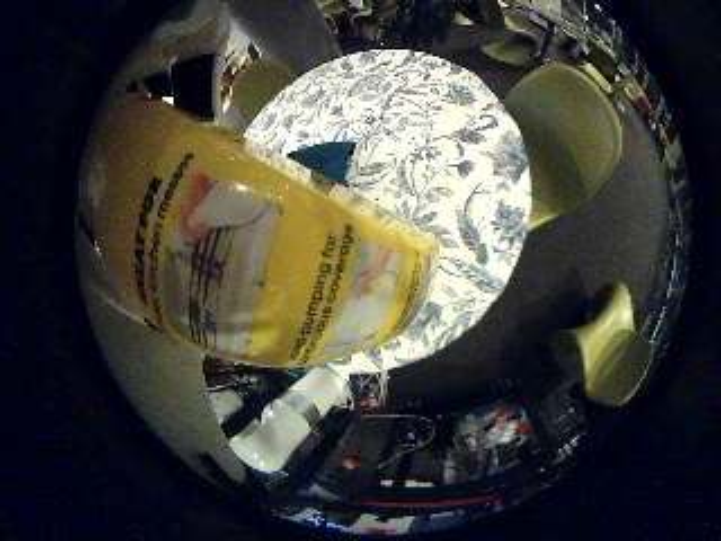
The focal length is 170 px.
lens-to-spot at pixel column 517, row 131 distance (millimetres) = 264
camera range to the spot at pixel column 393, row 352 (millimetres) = 264
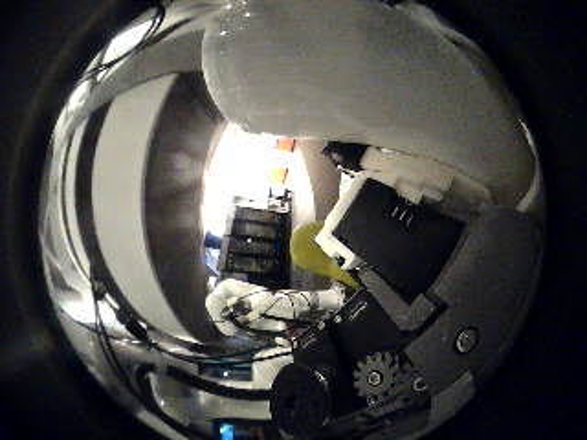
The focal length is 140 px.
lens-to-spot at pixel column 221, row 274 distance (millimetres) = 3349
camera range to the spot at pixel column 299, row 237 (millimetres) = 1156
